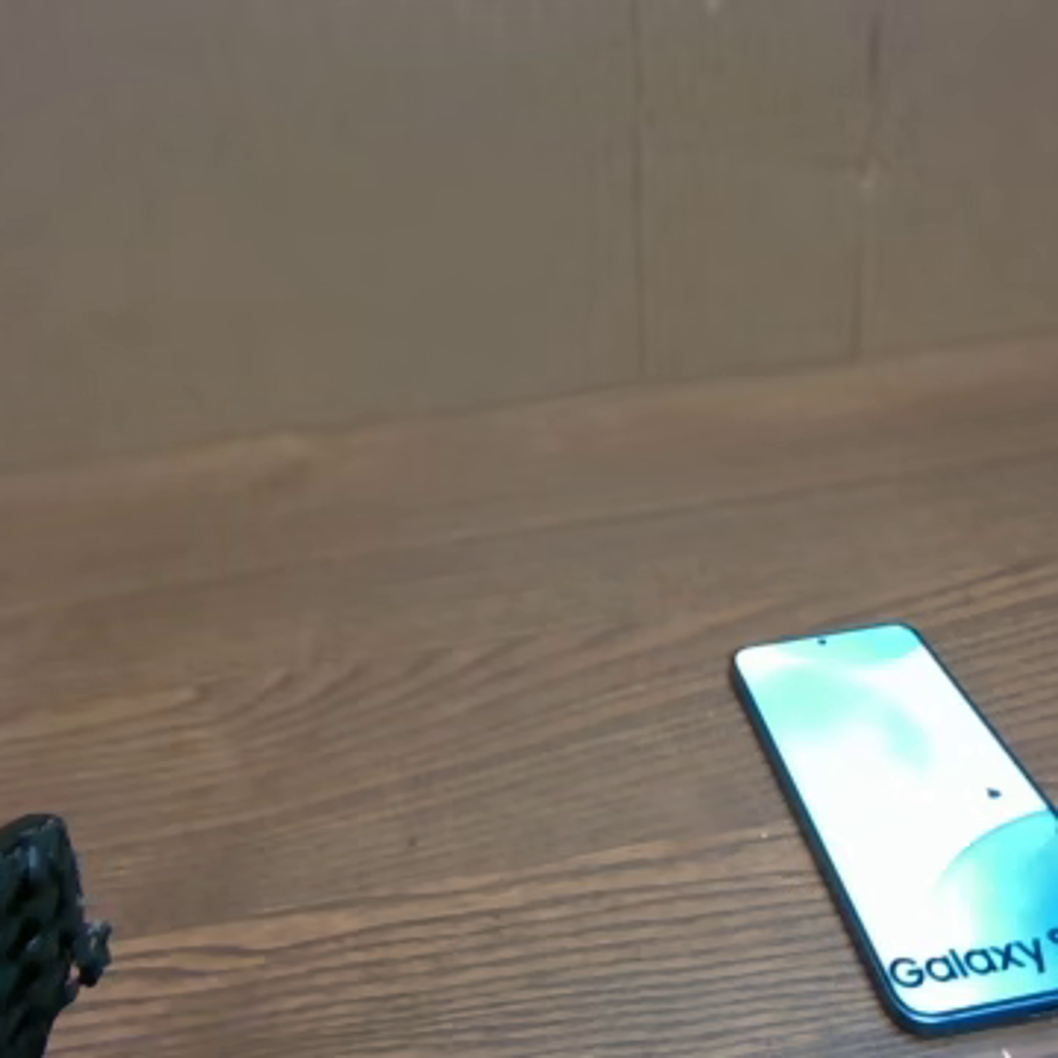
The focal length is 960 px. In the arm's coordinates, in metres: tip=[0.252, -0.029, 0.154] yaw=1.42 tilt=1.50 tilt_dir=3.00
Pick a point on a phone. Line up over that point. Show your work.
Phone: pixel (947, 853)
Spot straight below the gripper: below the picture
Error right in the picture ≈ 0.108 m
Error up in the picture ≈ 0.129 m
Picture right, in the arm's axes = (cos(yaw), sin(yaw)) = (cos(1.42), sin(1.42)) = (0.150, 0.989)
Picture up, in the arm's axes = (-sin(yaw), cos(yaw)) = (-0.989, 0.150)
Move = error right × picture right + error up × picture up = 0.108 × (0.150, 0.989) + 0.129 × (-0.989, 0.150) = (-0.111, 0.126) m
Goal = tip + move = (0.252, -0.029) + (-0.111, 0.126) = (0.141, 0.097) m
Distance to move = √((-0.111)² + 0.126²) = 0.168 m
Already lined up (within 0.02 m)? 0.168 ≥ 0.02, so no
